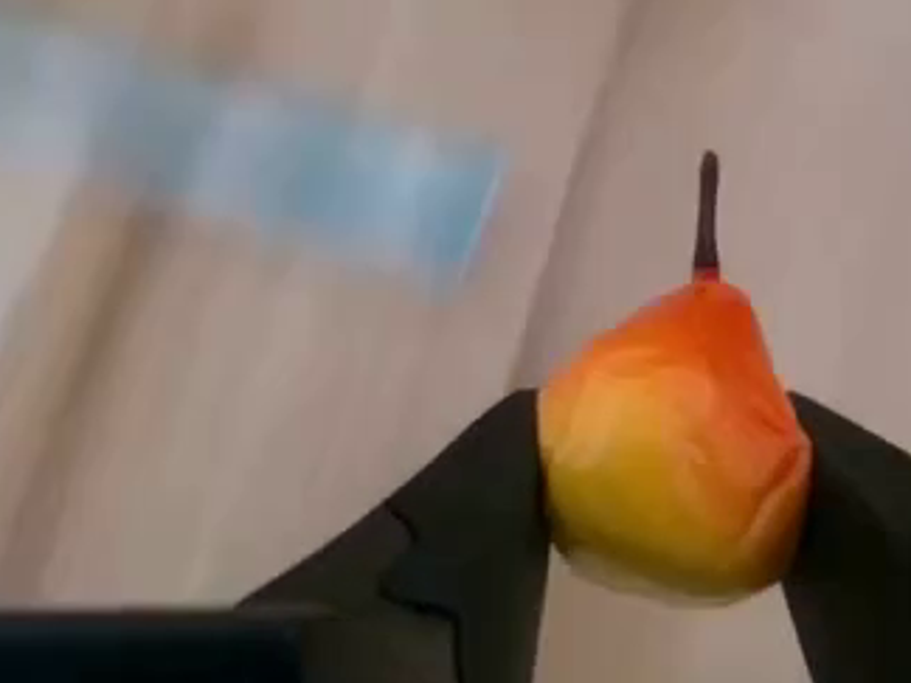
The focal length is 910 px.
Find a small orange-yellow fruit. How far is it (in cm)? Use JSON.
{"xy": [676, 451], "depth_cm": 8.4}
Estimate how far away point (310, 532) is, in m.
0.163
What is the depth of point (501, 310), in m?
0.181
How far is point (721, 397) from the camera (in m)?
0.087
